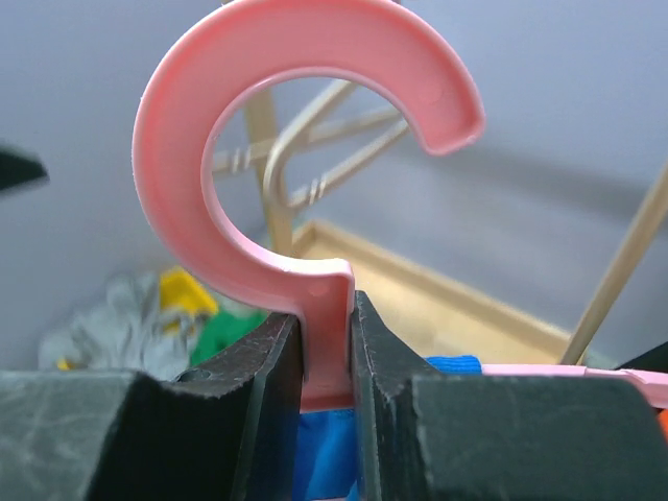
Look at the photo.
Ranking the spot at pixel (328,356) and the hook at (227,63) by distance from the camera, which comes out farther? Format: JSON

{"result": "spot at pixel (328,356)"}

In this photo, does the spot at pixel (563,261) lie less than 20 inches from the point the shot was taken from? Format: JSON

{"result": false}

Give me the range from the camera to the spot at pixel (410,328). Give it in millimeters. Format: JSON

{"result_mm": 735}

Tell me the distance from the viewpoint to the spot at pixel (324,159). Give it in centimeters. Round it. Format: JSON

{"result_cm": 88}

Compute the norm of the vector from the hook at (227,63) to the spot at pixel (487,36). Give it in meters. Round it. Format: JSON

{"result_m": 0.58}

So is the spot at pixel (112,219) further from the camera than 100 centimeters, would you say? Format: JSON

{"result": false}

